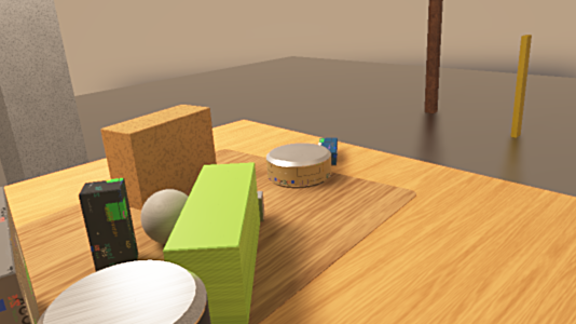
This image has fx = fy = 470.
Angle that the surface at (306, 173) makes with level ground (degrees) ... 90
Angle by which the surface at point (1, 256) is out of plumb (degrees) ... 90
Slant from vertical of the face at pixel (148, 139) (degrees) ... 0
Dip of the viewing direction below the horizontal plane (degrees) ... 20
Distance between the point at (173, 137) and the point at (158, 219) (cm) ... 15.5
